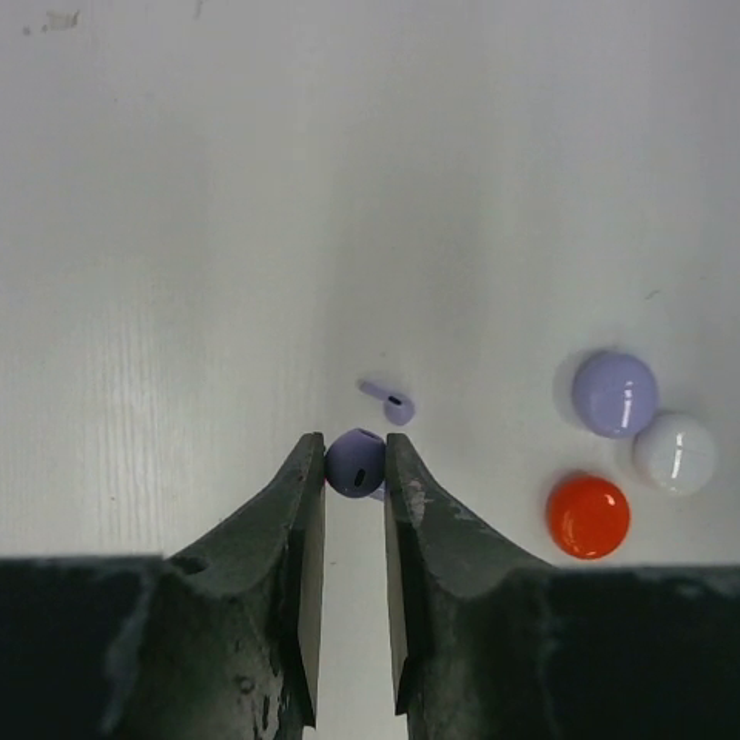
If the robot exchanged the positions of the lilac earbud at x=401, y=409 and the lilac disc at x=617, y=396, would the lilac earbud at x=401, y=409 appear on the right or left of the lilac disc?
right
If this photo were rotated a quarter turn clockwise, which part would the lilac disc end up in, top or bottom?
bottom
